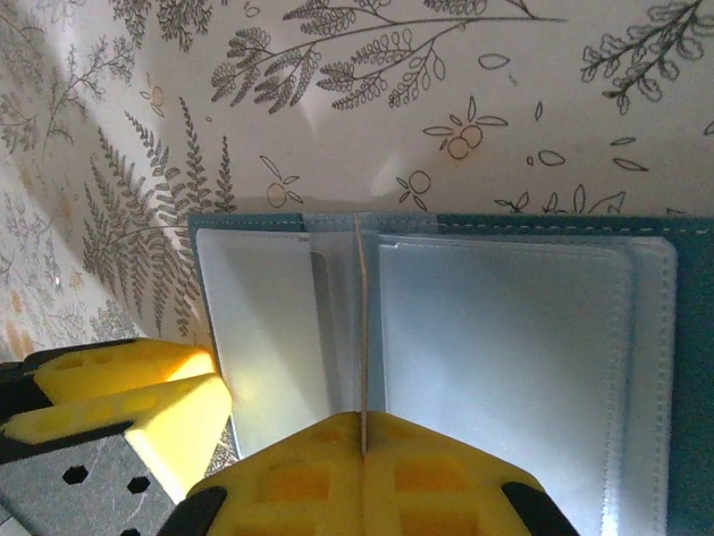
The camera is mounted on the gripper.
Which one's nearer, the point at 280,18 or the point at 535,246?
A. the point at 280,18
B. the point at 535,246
B
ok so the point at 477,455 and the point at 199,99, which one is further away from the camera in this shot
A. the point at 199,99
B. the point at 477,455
A
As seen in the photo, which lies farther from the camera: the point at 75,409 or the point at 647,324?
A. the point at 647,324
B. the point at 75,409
B
